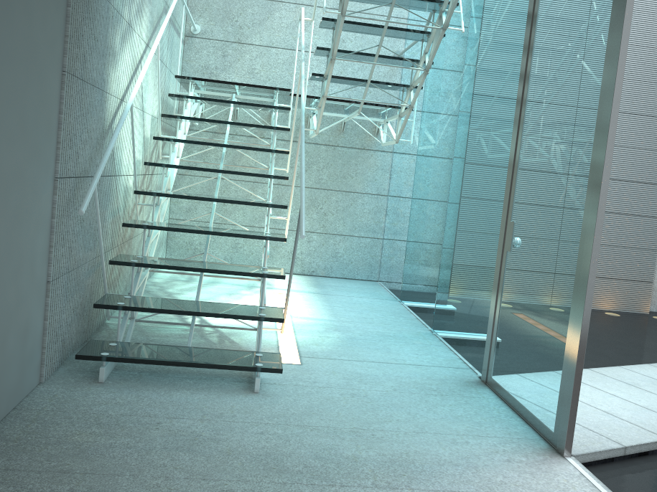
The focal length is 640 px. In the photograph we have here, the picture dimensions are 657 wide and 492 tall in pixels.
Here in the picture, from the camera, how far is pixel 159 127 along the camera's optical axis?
4.13 meters

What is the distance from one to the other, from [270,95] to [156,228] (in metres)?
2.10

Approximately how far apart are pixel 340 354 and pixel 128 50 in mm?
1985

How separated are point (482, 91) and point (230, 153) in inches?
108

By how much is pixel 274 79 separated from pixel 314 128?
1000 millimetres

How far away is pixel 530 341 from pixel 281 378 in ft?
3.59

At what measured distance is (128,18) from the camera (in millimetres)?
3321

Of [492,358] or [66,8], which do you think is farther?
[492,358]

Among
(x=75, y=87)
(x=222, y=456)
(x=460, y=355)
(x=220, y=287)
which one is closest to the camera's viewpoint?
(x=222, y=456)

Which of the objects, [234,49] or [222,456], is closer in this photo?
[222,456]

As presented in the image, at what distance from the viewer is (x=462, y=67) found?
397 centimetres

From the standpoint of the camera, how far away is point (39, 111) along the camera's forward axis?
7.20 feet

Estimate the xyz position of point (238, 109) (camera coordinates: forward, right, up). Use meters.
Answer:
(5.60, -0.79, 1.21)

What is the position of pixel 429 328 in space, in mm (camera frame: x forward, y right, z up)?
(4191, 659, -538)

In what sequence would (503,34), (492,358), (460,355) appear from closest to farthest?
(492,358) < (503,34) < (460,355)

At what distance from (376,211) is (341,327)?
2108 millimetres

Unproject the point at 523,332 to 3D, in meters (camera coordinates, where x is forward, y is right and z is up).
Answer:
(2.76, 0.84, -0.37)

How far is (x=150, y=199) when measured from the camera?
460cm

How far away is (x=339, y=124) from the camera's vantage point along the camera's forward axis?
18.9 feet

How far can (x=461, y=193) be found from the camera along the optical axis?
3775mm

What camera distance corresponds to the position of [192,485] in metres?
1.85

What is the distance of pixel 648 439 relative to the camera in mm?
2606

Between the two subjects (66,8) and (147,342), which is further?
(147,342)
